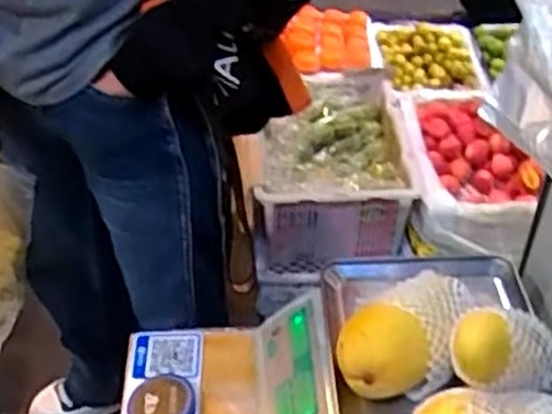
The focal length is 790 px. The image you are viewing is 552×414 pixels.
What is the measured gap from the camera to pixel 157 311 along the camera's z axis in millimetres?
1278

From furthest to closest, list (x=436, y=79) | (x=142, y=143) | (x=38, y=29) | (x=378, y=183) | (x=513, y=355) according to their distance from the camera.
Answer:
(x=436, y=79) > (x=378, y=183) > (x=142, y=143) > (x=38, y=29) > (x=513, y=355)

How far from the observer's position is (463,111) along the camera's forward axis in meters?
1.532

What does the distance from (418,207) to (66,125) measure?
66.1 centimetres

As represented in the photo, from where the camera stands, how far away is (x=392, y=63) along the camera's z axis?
2.166 metres

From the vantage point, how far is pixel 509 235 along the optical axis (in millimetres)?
1371

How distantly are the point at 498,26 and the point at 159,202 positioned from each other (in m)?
1.493

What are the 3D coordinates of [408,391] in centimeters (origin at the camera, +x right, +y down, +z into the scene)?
(13.7, 18.9, 81.7)

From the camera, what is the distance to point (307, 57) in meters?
1.975

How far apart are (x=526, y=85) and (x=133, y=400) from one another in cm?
58.8

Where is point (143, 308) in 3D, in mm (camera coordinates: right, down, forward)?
(-208, 159, 1277)

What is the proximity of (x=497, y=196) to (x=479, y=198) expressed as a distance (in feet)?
0.152

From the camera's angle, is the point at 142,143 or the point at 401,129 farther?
the point at 401,129

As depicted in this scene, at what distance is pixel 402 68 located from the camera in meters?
2.150

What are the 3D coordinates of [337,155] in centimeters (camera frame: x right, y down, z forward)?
(12.3, -10.3, 158.1)

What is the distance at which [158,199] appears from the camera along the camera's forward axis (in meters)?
1.082

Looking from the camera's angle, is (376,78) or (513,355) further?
(376,78)

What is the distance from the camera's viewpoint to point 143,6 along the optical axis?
2.915 feet

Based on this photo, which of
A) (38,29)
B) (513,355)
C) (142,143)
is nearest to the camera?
(513,355)

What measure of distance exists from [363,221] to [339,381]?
664 mm

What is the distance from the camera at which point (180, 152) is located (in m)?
1.026

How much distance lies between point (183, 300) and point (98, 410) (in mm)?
553
